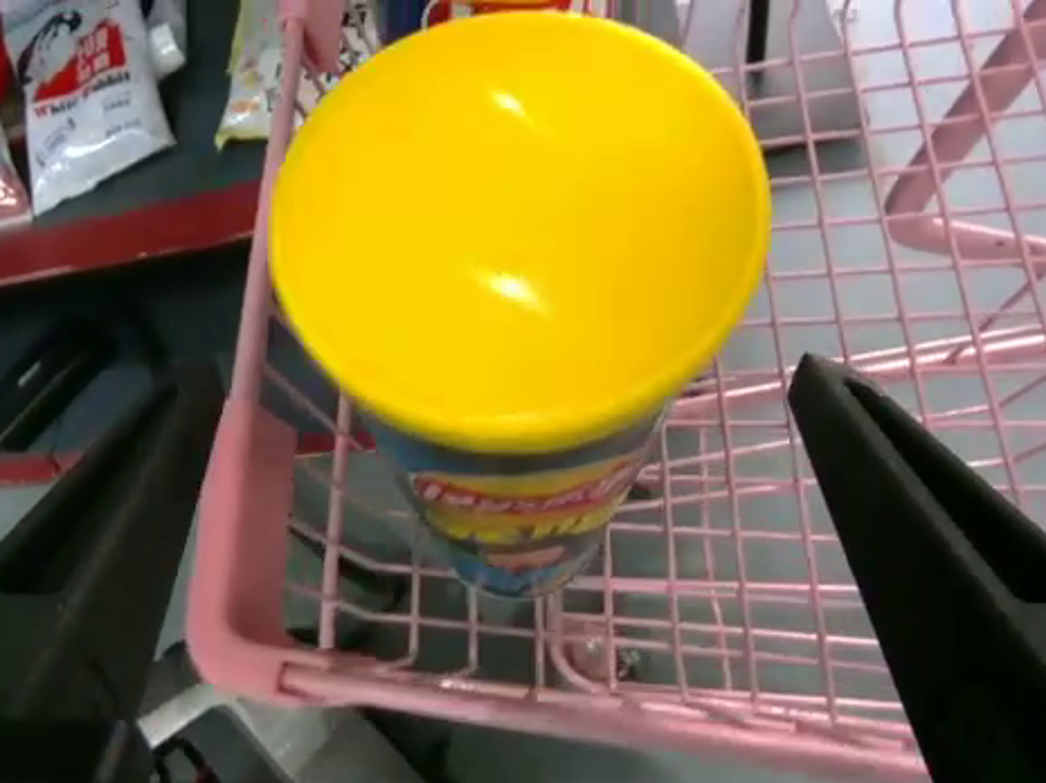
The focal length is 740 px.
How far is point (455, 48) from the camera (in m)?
0.10
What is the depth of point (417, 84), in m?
0.10
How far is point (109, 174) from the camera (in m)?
0.56
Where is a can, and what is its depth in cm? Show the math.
Position in the image: (514, 248)
Edge pixels: (291, 148), (685, 384)
Size in the image = √((685 − 291)² + (384 − 148)²) = 459 px
Actual size ≈ 6.4 cm
Distance = focal length × actual size ÷ size in the image = 740 × 6.4 ÷ 459 = 10.3 cm
